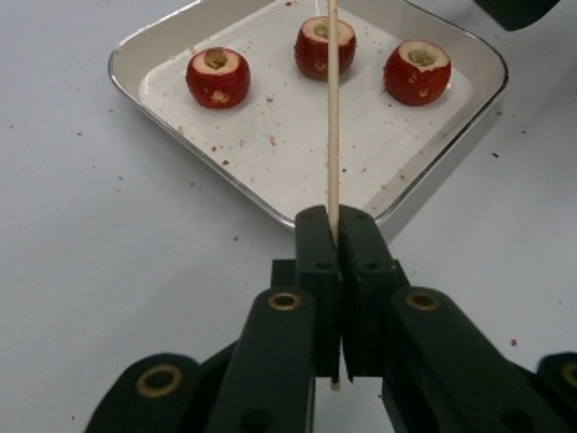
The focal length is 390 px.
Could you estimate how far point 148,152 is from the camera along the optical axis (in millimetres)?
175

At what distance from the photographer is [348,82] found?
201mm

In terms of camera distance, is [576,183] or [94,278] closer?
[94,278]

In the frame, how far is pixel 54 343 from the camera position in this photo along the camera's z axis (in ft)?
0.430

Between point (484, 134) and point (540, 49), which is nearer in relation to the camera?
point (484, 134)

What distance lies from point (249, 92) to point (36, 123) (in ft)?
0.330

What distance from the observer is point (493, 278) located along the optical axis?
0.489ft

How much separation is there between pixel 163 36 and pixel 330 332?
0.601ft

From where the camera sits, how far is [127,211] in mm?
159

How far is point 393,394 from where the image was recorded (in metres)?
0.069

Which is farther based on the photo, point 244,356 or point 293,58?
point 293,58

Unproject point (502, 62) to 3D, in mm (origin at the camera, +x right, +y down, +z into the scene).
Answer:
(104, -75, 189)

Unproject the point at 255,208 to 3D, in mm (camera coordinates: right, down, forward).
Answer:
(-14, -3, 162)

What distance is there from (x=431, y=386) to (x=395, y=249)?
105 mm

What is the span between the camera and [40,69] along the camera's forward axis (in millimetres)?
202

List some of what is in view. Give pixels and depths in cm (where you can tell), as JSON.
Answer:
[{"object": "tray", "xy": [269, 143], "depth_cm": 17.7}, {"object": "thin wooden skewer", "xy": [332, 109]}]

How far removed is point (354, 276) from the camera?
0.073 meters

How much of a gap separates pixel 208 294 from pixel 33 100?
0.137 metres
